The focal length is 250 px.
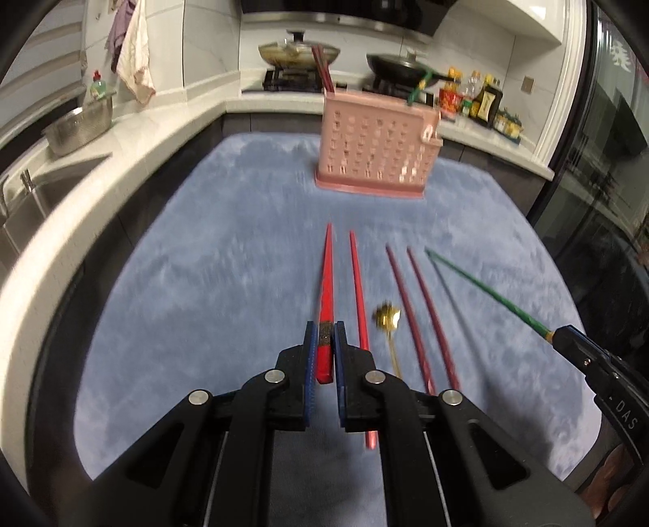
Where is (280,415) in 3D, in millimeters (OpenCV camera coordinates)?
(-13, 46, 64)

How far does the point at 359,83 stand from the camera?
0.982 meters

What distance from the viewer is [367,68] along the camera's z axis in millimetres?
941

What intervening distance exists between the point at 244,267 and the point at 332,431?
0.182 meters

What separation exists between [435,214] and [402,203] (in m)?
0.056

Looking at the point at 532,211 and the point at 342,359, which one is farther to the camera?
the point at 532,211

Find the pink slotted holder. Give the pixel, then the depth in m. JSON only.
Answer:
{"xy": [377, 146], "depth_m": 0.320}

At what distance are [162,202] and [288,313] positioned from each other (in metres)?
0.379

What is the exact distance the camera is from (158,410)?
0.485 ft

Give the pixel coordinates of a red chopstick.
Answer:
(326, 276)

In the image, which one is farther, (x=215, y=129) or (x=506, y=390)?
(x=215, y=129)

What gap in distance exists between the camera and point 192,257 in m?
0.258

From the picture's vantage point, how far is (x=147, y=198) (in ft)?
1.157

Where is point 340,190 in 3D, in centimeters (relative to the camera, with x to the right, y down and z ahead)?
(2.3, -11.2, 37.3)

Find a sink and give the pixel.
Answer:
(36, 202)

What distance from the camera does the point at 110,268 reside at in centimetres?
27.1

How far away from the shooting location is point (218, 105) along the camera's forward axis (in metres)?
0.552

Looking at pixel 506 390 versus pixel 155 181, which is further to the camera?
pixel 155 181

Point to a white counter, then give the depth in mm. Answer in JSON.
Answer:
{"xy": [170, 121], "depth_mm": 434}

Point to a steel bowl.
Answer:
[79, 125]

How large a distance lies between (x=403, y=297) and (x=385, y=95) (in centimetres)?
90.5

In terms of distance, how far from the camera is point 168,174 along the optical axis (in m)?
0.409

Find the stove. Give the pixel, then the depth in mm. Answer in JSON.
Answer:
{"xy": [289, 82], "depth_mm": 759}
